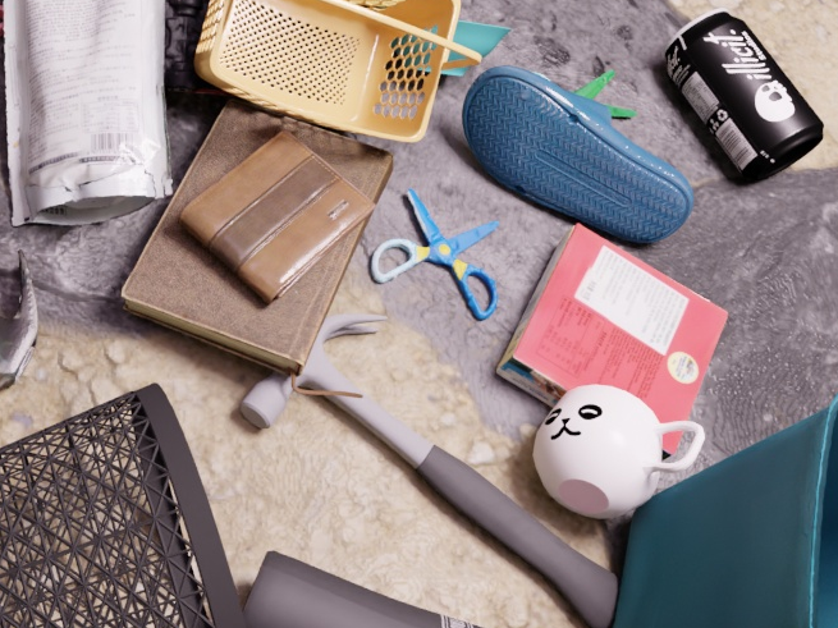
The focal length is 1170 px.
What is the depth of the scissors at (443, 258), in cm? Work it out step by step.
Edge pixels: (370, 255), (498, 302)
True size across the line of sight ≈ 11.1 cm
Size in pixels = √((498 - 370)² + (302 - 255)²) = 136 px
Distance = focal length × true size / size in pixels = 1170 × 11.1 / 136 = 95.5 cm
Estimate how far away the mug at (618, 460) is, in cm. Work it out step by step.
Edge pixels: (553, 407), (689, 468)
True size across the line of sight ≈ 10.7 cm
Size in pixels = √((689 - 553)² + (468 - 407)²) = 149 px
Distance = focal length × true size / size in pixels = 1170 × 10.7 / 149 = 84.0 cm
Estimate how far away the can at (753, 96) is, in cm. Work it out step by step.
Edge pixels: (690, 21), (789, 166)
True size across the line of sight ≈ 15.9 cm
Size in pixels = √((789 - 690)² + (166 - 21)²) = 176 px
Distance = focal length × true size / size in pixels = 1170 × 15.9 / 176 = 105.7 cm
